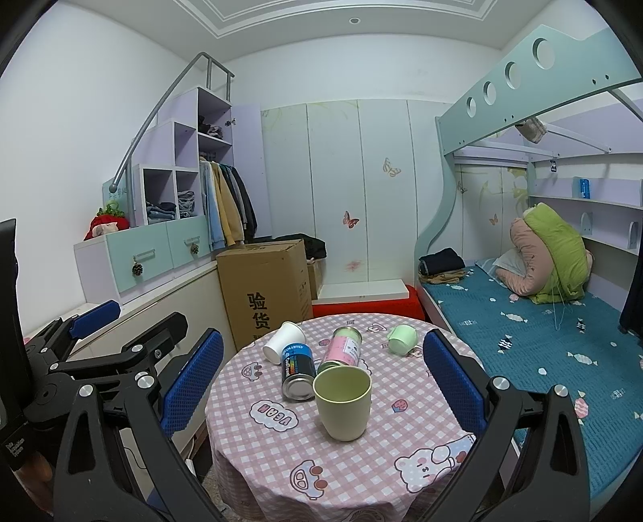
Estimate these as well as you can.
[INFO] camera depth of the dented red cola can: not in the image
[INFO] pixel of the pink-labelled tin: column 344, row 351
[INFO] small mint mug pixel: column 402, row 339
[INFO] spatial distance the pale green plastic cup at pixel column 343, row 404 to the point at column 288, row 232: 1754 mm
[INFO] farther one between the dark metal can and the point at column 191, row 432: the point at column 191, row 432
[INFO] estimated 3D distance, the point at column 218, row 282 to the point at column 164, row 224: 460 mm
